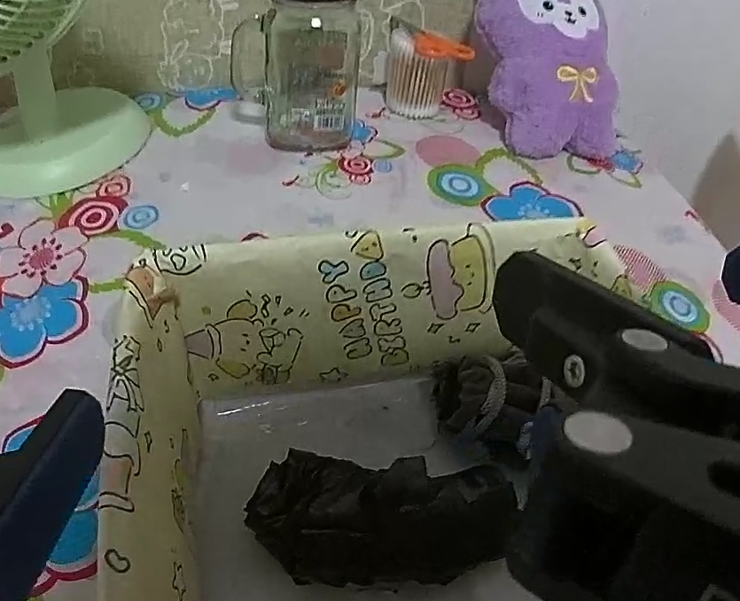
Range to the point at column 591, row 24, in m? 0.432 m.
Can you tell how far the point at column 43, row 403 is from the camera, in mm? 242 mm.
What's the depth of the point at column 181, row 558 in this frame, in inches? 6.0 in.
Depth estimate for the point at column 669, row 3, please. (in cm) 52.0 cm.
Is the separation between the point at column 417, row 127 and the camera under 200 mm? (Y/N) N.
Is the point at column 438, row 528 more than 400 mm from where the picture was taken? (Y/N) N.
